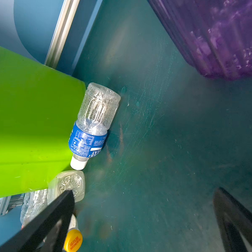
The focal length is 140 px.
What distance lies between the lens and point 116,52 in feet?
1.039

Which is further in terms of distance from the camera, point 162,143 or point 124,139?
point 124,139

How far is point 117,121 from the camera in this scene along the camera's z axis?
279 mm

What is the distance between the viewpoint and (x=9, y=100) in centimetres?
26.8

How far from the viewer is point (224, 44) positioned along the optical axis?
0.082m

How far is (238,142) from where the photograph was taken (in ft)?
0.402

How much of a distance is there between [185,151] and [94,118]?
0.159 m

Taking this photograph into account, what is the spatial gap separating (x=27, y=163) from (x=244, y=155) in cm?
32.9

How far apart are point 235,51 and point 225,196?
86 mm

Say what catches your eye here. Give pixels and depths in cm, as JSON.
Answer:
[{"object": "blue-label bottle", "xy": [88, 141], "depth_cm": 26.2}]

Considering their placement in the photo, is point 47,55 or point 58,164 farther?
point 47,55

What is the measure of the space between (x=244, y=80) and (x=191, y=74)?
0.058 m

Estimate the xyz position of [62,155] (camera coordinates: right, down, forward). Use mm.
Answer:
(-128, 57, 310)

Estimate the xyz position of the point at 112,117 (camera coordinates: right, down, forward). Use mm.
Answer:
(-24, -15, 272)

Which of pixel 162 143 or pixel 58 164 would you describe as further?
pixel 58 164

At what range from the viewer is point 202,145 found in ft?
0.485

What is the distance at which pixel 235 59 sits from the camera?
92 mm

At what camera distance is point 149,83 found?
0.223m
